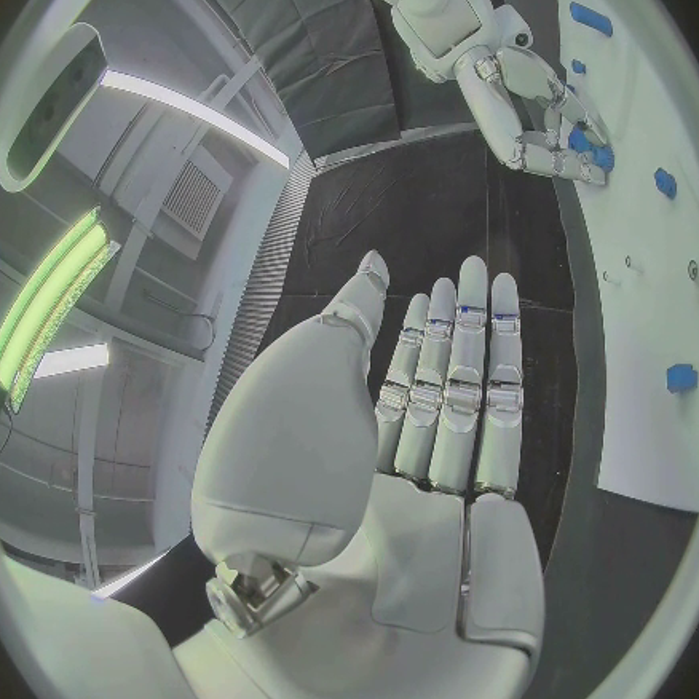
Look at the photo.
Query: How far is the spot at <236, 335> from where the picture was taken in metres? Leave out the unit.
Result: 1.56
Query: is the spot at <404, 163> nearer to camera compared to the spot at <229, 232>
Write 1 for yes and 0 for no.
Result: 1
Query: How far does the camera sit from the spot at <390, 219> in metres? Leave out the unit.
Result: 0.92
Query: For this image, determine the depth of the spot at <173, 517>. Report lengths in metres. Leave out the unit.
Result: 1.34
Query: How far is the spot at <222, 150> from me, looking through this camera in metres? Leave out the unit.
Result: 1.75
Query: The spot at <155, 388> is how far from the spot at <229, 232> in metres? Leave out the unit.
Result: 1.41
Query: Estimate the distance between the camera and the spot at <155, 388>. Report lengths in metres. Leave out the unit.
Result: 1.51
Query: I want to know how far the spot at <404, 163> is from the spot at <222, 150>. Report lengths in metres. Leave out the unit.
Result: 2.07
